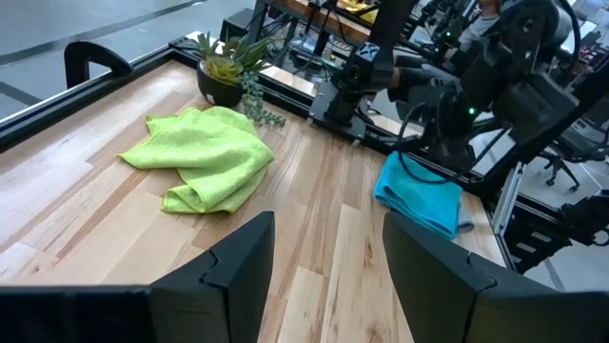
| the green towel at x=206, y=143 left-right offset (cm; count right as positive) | -15.6 |
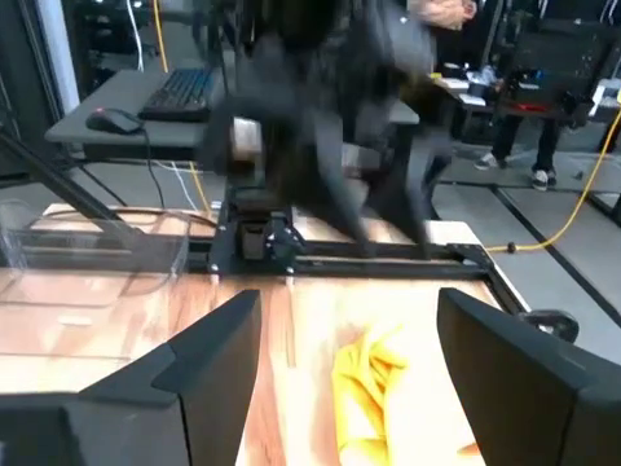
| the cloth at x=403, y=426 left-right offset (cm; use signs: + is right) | +7.3 |
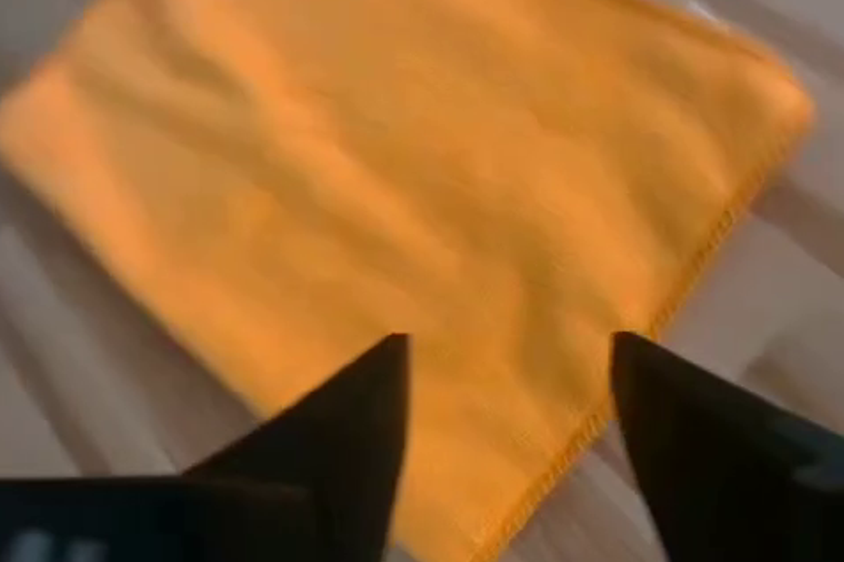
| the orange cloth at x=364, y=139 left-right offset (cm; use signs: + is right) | -4.9 |
